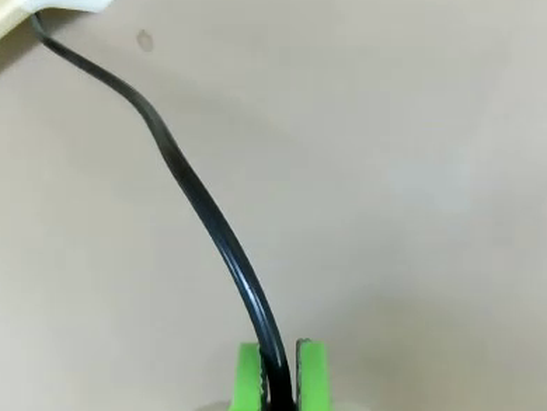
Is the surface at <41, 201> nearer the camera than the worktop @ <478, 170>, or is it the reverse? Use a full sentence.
Of the surface at <41, 201> and the worktop @ <478, 170>, the shallower in depth is the worktop @ <478, 170>.

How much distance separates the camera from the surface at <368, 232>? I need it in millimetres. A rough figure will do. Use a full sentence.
The distance from the camera to the surface at <368, 232> is 260 mm.

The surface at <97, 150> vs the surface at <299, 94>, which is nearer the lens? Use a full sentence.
Looking at the surface at <97, 150> and the surface at <299, 94>, the camera sits closer to the surface at <299, 94>.

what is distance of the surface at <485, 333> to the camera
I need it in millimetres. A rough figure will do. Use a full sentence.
Seen from the camera, the surface at <485, 333> lies at a depth of 238 mm.

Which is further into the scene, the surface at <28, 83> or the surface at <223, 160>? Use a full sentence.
Of the surface at <28, 83> and the surface at <223, 160>, the more distant from the viewpoint is the surface at <28, 83>.

